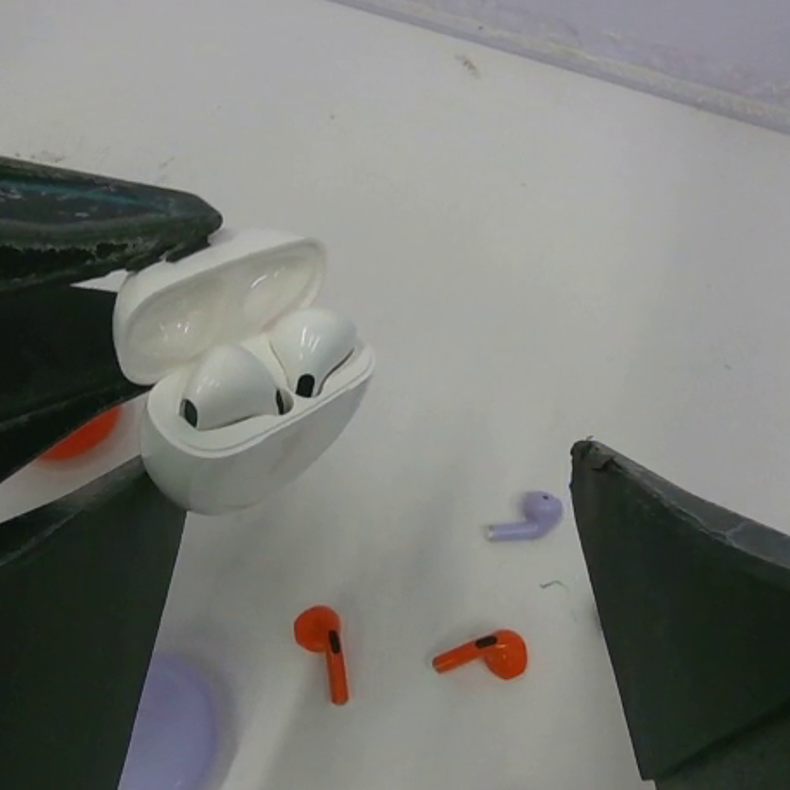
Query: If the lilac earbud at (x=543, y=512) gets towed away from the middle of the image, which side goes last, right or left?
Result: left
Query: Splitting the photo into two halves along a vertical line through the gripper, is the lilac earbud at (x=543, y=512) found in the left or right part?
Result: right
